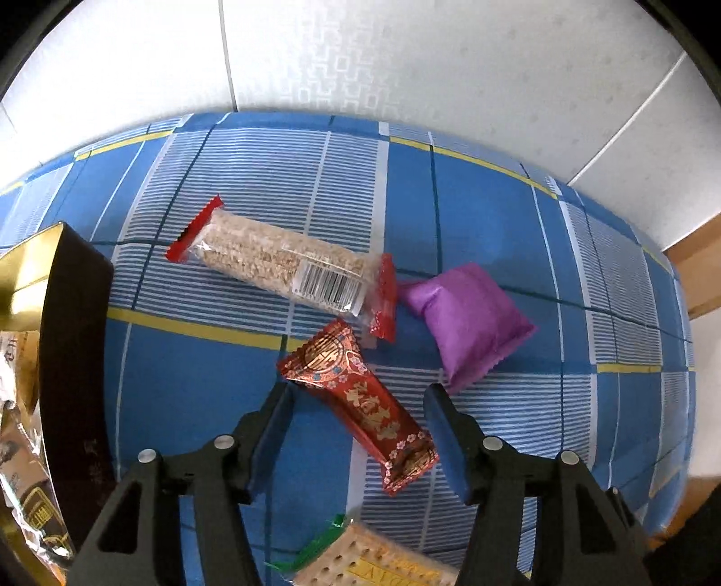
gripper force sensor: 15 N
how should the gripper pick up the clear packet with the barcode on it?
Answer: gently, so the contents don't get crushed
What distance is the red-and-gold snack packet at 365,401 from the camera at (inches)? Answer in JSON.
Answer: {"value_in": 4}
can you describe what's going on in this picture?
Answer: a black two-fingered gripper is reaching over a table covered with a checked cloth, with a small wrapped packet between its fingers. a few other wrapped snacks are lying around it, and there's an open box with more packets in it on the left. pale tiles can be seen beyond the table.
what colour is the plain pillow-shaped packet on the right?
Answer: it's purple.
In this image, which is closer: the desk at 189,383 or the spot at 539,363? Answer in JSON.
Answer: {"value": "desk at 189,383"}
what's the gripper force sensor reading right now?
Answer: 15 N
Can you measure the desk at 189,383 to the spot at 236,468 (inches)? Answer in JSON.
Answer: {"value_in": 3}
